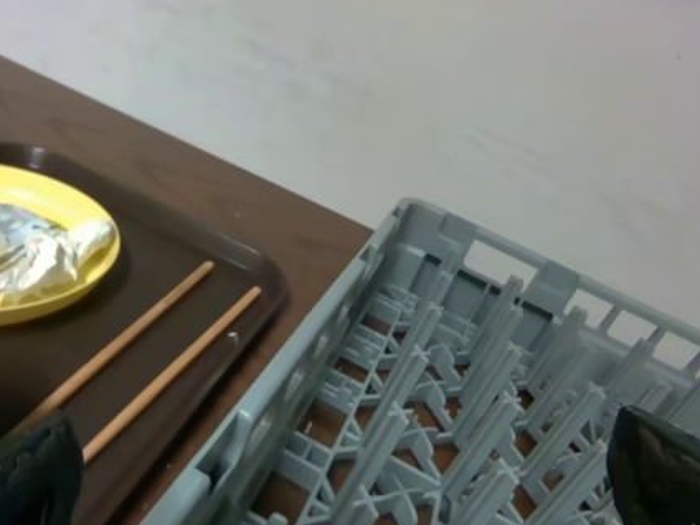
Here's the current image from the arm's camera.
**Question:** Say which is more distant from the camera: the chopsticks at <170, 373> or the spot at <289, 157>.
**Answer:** The spot at <289, 157>, by depth.

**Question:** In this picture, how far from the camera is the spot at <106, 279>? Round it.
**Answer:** Somewhere near 37 cm.

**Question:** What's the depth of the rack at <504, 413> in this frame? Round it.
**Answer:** The camera is 30 cm from the rack at <504, 413>.

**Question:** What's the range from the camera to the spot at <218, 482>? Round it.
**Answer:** Roughly 19 cm from the viewpoint.

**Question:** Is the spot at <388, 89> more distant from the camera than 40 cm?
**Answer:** yes

